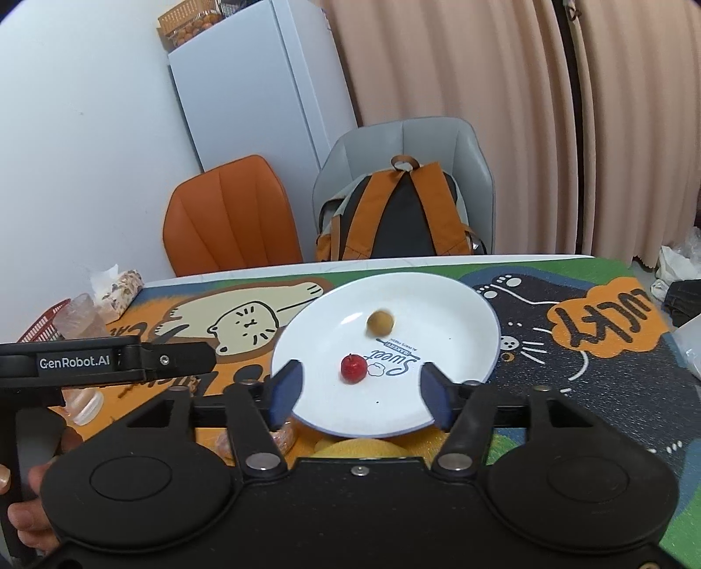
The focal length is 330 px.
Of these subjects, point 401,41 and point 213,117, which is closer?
point 213,117

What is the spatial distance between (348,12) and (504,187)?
105.9cm

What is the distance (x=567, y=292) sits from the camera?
324 millimetres

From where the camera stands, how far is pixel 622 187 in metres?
1.104

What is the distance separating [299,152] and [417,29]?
0.767 m

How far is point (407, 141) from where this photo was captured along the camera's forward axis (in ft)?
2.543

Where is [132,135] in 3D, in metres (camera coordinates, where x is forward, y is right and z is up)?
(0.819, -0.773, 0.520)

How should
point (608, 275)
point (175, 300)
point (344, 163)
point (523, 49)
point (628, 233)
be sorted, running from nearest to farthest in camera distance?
point (608, 275) → point (175, 300) → point (344, 163) → point (523, 49) → point (628, 233)

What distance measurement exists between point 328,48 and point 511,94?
0.768 m

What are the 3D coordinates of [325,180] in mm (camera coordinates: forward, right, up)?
(832, -92, 285)

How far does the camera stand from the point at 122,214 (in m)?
0.822

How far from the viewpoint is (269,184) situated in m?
0.992

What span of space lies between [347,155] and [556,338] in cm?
71.3

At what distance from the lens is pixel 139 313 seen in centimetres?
54.7

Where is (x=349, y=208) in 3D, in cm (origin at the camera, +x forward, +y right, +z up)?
(74.2, -2.4, 18.4)

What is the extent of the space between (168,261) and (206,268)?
0.146 meters

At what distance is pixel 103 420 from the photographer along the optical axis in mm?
308

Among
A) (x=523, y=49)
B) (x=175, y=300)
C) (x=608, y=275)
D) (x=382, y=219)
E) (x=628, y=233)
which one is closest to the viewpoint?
(x=608, y=275)

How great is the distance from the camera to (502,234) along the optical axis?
1443mm

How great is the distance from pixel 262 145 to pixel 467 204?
29.27 inches

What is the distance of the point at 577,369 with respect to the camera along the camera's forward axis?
0.239m

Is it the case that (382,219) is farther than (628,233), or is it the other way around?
(628,233)
